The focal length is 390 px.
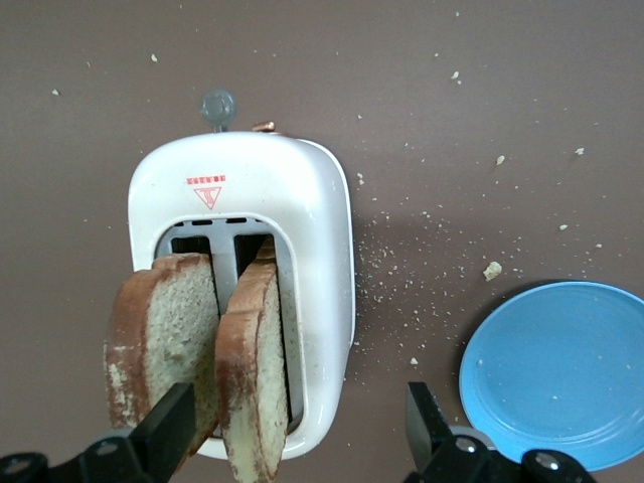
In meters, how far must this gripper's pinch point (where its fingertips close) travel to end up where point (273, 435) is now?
0.065

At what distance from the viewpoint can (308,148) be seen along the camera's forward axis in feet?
0.889

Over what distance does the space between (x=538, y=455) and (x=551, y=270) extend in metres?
0.318

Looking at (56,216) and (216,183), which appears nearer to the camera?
(216,183)

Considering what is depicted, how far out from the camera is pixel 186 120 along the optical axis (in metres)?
0.387

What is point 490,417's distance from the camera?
1.297 feet

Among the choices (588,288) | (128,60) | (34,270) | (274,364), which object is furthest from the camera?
(34,270)

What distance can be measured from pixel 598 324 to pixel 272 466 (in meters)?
0.332

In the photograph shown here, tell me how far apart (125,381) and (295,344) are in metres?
0.105

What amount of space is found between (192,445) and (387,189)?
26.8 cm

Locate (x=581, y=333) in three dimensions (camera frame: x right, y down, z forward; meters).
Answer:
(0.246, 0.084, 0.372)

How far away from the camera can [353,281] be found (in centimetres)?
38.0

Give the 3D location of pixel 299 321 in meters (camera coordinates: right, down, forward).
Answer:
(-0.016, 0.046, 0.240)

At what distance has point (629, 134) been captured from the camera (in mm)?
340

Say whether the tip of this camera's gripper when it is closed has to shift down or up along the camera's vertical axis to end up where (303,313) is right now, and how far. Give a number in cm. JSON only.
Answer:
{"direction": "up", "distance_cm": 2.1}

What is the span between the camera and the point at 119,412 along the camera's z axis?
0.171 m

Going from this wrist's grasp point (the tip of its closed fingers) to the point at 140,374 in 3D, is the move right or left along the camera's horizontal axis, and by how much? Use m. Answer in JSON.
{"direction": "left", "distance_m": 0.071}

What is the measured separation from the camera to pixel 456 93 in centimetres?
35.1

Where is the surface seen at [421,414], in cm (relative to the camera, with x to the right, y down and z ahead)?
(3.1, 5.4, 12.4)

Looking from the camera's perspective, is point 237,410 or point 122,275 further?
point 122,275

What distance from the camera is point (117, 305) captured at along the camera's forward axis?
17.7cm

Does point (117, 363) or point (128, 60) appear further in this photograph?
point (128, 60)

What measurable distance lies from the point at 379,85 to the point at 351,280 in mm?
183

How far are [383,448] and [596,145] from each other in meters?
0.372

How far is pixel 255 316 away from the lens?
0.188 m

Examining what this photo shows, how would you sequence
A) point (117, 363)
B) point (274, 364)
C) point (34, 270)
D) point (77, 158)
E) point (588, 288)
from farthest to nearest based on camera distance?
point (34, 270) > point (77, 158) > point (588, 288) > point (274, 364) > point (117, 363)

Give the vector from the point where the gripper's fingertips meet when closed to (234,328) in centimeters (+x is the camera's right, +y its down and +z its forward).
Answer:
(-3.2, -2.4, 1.7)
